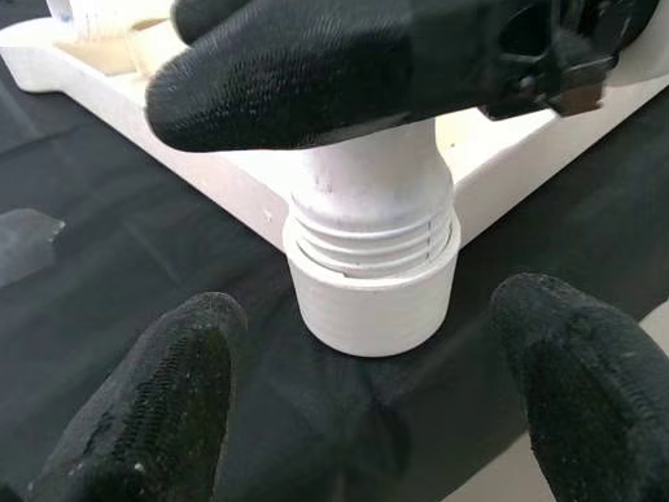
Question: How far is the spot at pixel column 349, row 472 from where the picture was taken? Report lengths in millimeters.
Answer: 176 mm

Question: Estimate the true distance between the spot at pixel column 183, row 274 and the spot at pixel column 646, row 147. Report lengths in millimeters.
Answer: 258 mm

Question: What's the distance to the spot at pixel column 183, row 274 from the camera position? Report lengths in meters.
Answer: 0.242 m

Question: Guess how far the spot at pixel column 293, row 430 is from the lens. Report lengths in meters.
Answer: 0.180 m

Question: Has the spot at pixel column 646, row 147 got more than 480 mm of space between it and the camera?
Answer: no

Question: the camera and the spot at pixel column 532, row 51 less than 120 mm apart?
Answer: yes

